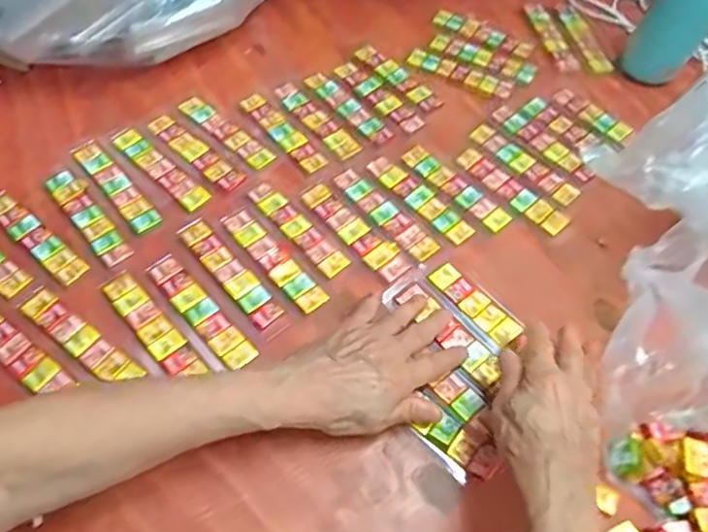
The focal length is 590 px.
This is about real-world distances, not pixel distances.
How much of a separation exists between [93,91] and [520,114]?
17.92 inches

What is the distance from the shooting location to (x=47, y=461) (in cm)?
31.4

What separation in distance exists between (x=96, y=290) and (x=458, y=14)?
0.542 meters

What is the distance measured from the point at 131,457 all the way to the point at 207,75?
438 mm

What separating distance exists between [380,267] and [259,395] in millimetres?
185

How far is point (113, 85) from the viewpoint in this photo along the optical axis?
61.9cm

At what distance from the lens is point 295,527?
1.350 feet

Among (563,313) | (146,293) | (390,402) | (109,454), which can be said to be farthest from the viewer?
(563,313)

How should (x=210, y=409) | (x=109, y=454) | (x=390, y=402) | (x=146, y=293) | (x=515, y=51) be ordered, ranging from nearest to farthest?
1. (x=109, y=454)
2. (x=210, y=409)
3. (x=390, y=402)
4. (x=146, y=293)
5. (x=515, y=51)

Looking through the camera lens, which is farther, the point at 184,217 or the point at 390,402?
the point at 184,217

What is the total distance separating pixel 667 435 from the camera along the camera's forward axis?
47.8 centimetres

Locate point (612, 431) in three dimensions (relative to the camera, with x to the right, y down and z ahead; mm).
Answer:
(185, 120, 462)

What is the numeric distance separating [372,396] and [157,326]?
0.595 ft

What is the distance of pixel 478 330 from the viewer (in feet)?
1.666

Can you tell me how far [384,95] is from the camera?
2.121 feet

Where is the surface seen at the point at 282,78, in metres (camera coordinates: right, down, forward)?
(-0.079, -0.204, 0.636)

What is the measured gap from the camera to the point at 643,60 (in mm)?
685

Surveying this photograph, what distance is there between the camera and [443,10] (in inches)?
28.79

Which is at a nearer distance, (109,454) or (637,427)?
(109,454)

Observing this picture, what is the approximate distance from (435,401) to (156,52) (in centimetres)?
44.3

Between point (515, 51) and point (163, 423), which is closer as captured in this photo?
point (163, 423)

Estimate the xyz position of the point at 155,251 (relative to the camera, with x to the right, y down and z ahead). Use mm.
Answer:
(-175, -12, 503)

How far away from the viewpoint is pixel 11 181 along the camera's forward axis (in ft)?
1.693
